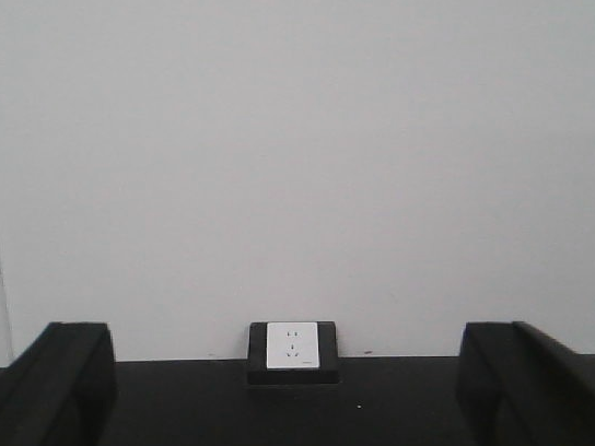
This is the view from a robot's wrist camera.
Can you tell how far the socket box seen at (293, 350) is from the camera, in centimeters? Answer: The camera is 87.8cm from the socket box seen at (293, 350).
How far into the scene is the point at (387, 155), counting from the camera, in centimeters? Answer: Maybe 86.9cm.
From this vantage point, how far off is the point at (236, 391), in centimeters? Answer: It's 84.4cm away.
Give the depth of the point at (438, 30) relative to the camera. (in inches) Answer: I'd estimate 32.6in.
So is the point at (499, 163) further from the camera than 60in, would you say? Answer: no
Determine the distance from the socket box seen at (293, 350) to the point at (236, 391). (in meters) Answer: Straight line: 0.110m.
